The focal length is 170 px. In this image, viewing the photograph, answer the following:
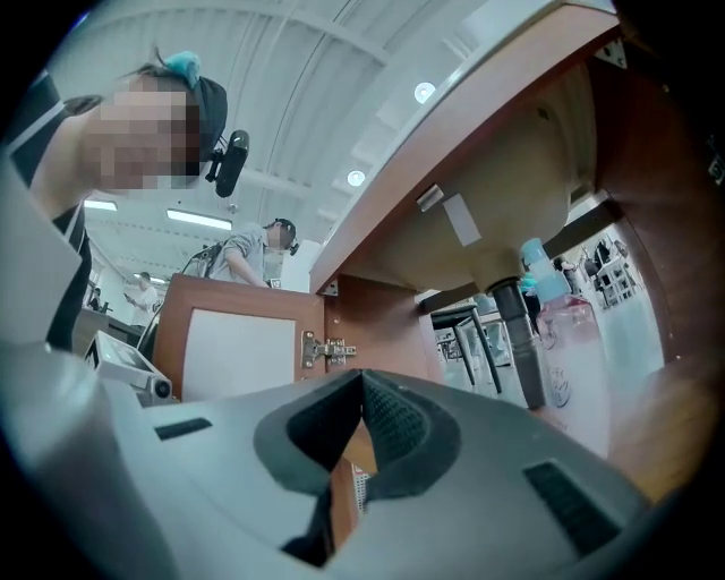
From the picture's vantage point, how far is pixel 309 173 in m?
2.049

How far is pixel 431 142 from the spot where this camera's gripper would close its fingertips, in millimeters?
191

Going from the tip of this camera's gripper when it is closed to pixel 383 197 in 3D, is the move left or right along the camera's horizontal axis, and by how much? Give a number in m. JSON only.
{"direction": "right", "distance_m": 0.030}

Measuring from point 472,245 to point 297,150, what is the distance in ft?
7.940

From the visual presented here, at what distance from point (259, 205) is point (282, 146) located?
106.8cm

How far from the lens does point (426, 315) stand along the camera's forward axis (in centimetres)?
51.5

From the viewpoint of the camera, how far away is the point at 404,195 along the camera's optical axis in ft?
0.456

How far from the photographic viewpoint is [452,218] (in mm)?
184

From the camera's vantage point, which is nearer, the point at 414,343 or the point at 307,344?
the point at 307,344

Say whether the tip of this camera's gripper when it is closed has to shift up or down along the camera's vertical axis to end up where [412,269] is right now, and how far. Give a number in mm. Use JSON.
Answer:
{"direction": "up", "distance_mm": 82}

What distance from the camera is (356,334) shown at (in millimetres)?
353

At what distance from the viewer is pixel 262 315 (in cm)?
25.0

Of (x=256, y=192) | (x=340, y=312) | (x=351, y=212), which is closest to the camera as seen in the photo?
(x=351, y=212)

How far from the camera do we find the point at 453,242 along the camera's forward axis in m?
0.200

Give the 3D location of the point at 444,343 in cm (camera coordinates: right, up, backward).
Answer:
(158.7, -108.9, -300.7)

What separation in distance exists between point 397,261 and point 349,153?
2046 millimetres

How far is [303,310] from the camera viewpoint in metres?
0.289

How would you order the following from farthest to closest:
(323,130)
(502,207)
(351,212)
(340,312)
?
1. (323,130)
2. (340,312)
3. (351,212)
4. (502,207)

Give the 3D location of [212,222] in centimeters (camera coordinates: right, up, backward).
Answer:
(-230.6, 99.7, -204.7)

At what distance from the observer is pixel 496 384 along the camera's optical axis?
21.82 inches

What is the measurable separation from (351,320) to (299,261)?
11.579ft

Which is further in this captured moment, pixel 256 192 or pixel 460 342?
pixel 256 192

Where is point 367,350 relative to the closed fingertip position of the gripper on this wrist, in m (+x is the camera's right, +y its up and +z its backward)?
(0.019, -0.083, -0.245)

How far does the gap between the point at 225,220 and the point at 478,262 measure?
10.287ft

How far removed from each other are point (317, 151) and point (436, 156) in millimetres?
2374

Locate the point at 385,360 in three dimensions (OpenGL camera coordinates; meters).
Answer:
(0.054, -0.166, -0.366)
